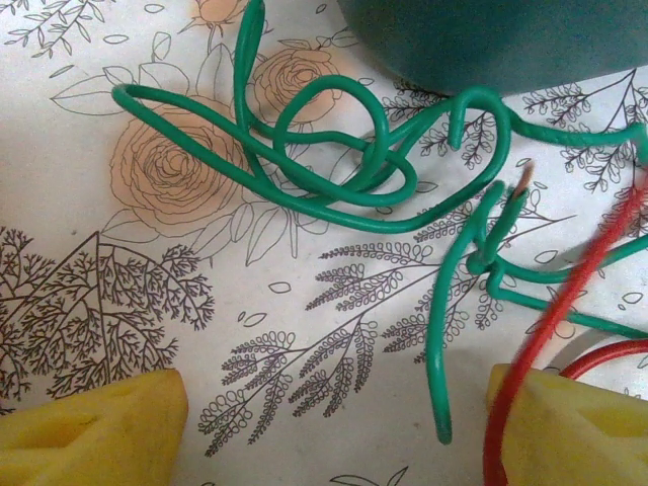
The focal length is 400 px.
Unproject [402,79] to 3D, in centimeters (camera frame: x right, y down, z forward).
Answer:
(2.2, -4.9, 11.7)

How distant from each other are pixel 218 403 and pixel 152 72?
3.81 inches

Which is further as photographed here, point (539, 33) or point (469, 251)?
point (469, 251)

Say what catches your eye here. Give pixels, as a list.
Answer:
- green cable (304, 182)

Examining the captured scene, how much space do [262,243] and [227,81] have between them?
0.05 metres

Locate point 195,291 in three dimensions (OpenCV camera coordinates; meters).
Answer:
(-0.034, 0.012, 0.102)

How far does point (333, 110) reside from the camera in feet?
0.38

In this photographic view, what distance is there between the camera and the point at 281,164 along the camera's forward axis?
93 millimetres

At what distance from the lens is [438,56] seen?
92 millimetres

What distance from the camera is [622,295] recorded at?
0.330 ft

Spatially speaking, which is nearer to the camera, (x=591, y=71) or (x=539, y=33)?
(x=539, y=33)

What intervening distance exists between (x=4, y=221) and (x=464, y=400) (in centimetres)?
13.0

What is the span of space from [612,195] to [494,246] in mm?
38

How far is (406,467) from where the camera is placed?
0.09 m

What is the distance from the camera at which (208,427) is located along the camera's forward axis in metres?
0.09

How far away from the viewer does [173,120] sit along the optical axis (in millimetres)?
114

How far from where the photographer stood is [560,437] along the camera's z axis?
6.5 cm
